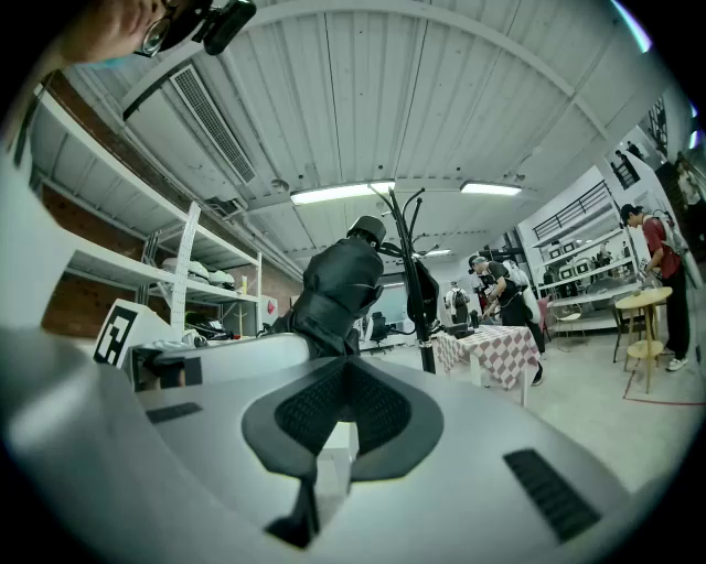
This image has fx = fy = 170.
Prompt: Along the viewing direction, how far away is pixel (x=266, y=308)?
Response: roughly 6.4 feet

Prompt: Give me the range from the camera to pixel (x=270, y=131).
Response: roughly 4.0 feet

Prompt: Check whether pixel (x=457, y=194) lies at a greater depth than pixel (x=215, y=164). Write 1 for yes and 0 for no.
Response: 1

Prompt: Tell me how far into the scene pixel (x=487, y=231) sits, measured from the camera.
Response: roughly 12.6 feet

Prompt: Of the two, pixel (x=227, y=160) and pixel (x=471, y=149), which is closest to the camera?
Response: pixel (x=227, y=160)

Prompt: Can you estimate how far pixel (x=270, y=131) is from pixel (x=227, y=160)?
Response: roughly 1.6 feet

